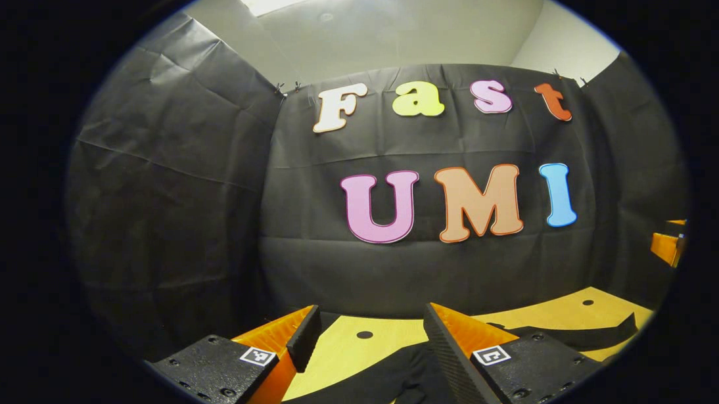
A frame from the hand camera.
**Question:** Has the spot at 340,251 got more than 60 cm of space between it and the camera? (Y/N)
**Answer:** Y

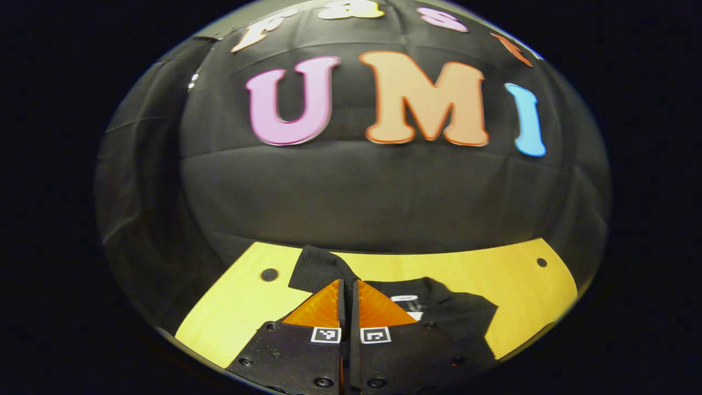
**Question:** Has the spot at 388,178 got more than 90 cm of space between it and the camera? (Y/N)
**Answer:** N

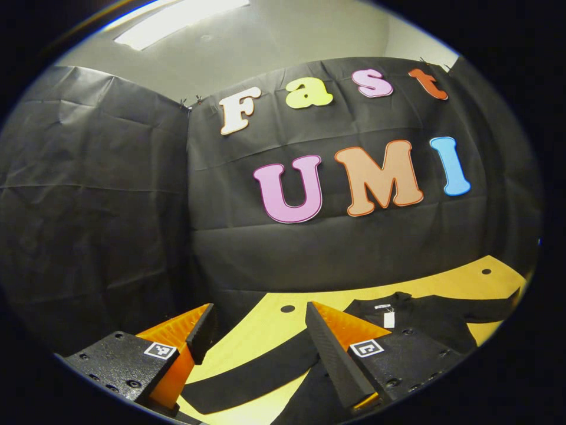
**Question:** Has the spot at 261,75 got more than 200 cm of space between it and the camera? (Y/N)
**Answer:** N

